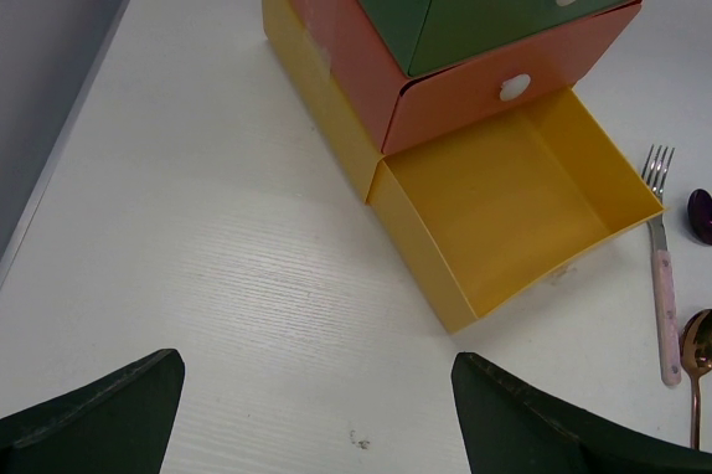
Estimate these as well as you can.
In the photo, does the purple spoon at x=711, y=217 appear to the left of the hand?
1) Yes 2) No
2) No

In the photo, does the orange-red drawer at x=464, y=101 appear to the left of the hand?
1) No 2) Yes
1) No

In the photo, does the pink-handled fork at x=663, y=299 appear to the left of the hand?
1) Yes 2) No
2) No

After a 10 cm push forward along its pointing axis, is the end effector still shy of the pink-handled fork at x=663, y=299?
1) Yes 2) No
1) Yes

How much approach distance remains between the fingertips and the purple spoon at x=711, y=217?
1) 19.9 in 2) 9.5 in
2) 9.5 in

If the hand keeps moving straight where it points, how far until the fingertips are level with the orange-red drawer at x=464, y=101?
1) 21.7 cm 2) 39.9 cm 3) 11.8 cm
1) 21.7 cm

